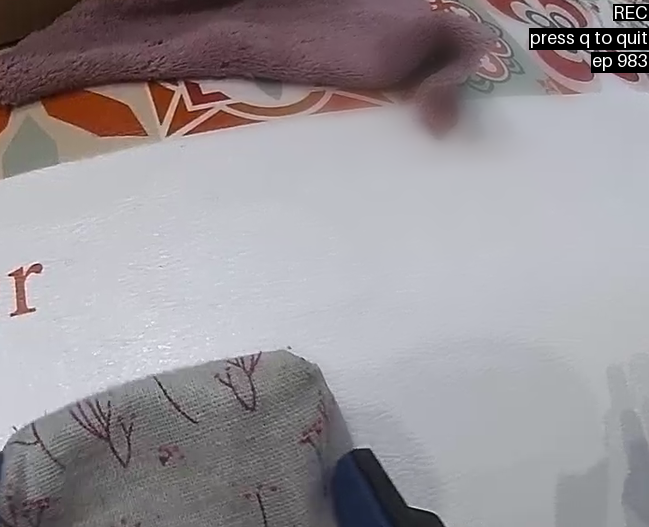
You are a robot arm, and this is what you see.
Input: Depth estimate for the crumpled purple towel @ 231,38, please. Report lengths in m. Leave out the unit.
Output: 0.198
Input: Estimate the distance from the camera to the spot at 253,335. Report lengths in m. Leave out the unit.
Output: 0.148
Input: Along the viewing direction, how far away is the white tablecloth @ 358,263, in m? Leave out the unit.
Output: 0.166
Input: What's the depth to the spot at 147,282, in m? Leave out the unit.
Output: 0.151
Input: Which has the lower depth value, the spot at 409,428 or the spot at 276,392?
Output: spot at 276,392
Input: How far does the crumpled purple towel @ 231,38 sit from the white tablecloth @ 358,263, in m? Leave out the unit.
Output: 0.100
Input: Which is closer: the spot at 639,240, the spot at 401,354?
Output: spot at 401,354
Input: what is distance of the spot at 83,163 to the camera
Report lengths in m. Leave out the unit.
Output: 0.171
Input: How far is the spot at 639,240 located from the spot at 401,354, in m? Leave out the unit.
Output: 0.121
